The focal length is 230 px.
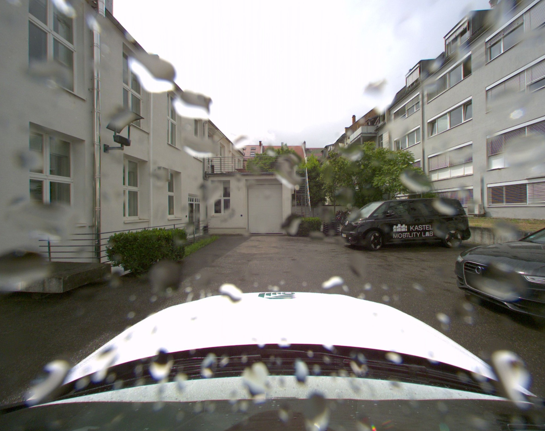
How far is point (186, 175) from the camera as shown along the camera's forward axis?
41.3 ft

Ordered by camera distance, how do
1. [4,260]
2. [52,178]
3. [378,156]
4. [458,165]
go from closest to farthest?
[4,260] → [52,178] → [458,165] → [378,156]

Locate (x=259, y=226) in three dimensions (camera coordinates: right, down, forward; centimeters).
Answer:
(-92, 74, 1573)

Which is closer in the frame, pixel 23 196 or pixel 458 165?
pixel 23 196

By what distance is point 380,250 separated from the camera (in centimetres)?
824

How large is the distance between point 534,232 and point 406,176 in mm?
14665

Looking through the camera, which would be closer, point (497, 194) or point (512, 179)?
point (512, 179)

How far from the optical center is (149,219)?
9338mm

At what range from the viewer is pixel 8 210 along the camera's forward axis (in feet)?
15.6

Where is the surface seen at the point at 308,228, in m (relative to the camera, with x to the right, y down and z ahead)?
(1.99, 0.73, 12.67)

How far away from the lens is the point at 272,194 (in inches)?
613

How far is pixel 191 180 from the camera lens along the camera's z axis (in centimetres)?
1333

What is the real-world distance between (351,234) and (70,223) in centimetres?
908

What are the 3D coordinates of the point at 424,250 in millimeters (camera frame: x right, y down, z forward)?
(5383, 1210, 8023)

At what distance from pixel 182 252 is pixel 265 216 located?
31.1 ft

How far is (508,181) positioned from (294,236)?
13.0 m

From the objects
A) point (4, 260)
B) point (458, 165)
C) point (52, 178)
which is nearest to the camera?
point (4, 260)

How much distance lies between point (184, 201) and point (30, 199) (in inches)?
290

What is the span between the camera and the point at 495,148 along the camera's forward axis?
14317mm

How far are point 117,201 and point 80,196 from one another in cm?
120

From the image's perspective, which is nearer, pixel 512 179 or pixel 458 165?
pixel 512 179

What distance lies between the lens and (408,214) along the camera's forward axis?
8.39m

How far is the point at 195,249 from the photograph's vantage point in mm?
8449
